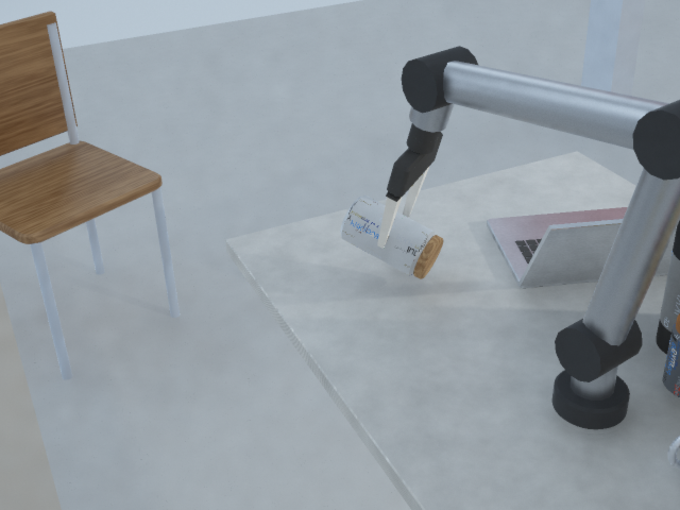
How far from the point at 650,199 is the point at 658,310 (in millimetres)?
472

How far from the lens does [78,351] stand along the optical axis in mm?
2578

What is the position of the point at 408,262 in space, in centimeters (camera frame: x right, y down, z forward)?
(10.8, 1.3, 141.9)

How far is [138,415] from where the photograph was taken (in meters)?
2.33

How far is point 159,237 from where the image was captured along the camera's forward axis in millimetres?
2564

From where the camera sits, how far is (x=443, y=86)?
1203 millimetres

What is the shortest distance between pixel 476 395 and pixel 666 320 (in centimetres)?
30.0

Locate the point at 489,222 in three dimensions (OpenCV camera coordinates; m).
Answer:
(0.269, -0.059, 1.627)

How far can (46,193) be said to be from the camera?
2.42 meters

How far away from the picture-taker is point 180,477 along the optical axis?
2140 millimetres

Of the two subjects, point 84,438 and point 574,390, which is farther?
point 84,438

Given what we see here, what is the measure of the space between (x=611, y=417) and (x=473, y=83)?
465 millimetres

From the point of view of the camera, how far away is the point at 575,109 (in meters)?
1.03

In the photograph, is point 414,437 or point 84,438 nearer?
point 414,437

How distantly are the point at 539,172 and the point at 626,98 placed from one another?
833 millimetres

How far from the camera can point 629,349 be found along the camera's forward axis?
3.733 ft
